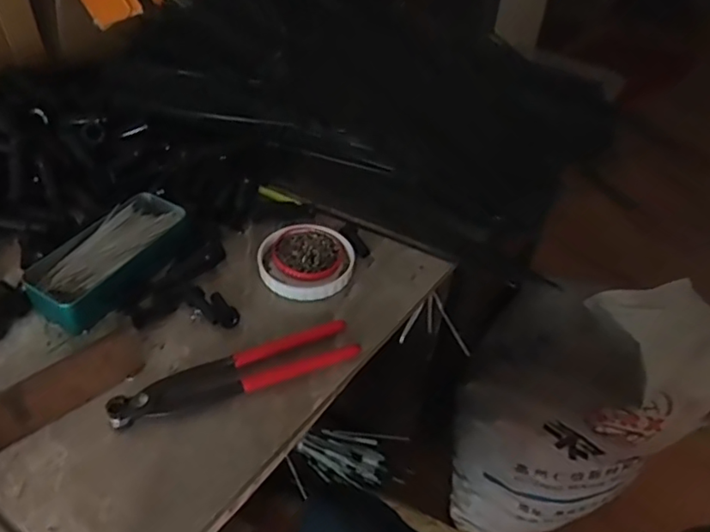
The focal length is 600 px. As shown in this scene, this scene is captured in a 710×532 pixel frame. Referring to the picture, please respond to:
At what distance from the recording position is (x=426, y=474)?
1.241 metres

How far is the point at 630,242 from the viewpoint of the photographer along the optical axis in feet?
3.425

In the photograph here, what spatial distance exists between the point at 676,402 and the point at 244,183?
66.0cm

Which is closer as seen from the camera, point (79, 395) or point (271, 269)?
point (79, 395)

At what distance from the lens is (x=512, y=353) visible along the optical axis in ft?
3.552

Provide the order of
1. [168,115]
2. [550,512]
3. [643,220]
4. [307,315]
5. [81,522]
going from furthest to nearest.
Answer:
[550,512], [643,220], [168,115], [307,315], [81,522]

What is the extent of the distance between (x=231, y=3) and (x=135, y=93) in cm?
18.8

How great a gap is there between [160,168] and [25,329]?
0.710 ft

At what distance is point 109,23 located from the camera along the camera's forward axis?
2.437 feet

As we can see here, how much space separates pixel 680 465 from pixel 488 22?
1359 mm

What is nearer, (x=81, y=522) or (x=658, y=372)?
(x=81, y=522)

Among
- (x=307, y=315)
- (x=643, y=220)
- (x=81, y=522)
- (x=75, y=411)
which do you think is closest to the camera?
(x=81, y=522)

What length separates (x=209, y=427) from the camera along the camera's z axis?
432 mm

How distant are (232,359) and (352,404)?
836mm

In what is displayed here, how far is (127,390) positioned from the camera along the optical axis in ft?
1.503

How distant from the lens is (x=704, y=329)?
76.4 centimetres

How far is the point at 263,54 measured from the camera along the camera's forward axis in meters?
0.712

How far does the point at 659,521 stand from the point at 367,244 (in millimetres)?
1108

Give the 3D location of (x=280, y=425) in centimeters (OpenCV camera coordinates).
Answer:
(-5.7, 11.9, 44.7)

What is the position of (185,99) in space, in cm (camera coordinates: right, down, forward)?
(-20.0, -19.6, 69.1)

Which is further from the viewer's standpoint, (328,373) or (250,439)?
(328,373)

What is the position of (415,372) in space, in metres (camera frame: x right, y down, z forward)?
(0.114, 0.205, 1.164)

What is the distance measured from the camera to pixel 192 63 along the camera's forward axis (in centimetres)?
71.2
